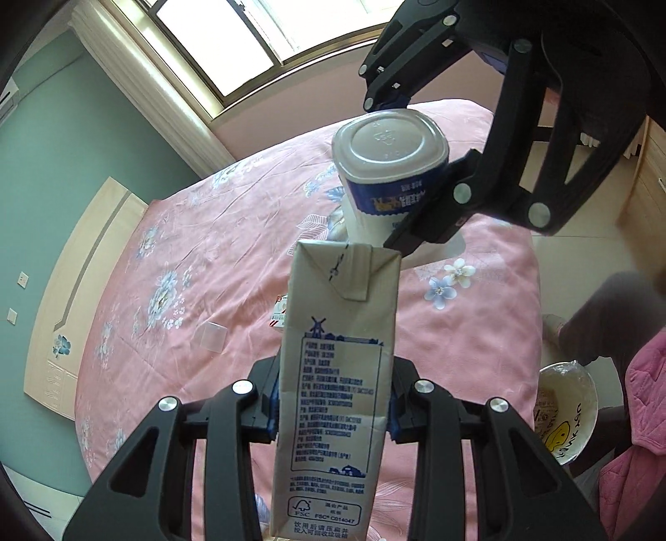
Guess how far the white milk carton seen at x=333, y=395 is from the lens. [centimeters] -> 7.5 cm, roughly.
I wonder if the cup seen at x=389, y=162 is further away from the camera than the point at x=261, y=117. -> no
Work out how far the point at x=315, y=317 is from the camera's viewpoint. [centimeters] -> 8.0 cm.
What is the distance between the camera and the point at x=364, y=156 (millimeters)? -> It's roughly 85 mm from the lens.
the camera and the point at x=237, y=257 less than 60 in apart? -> yes
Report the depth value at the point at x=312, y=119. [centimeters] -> 136.8 cm or so.
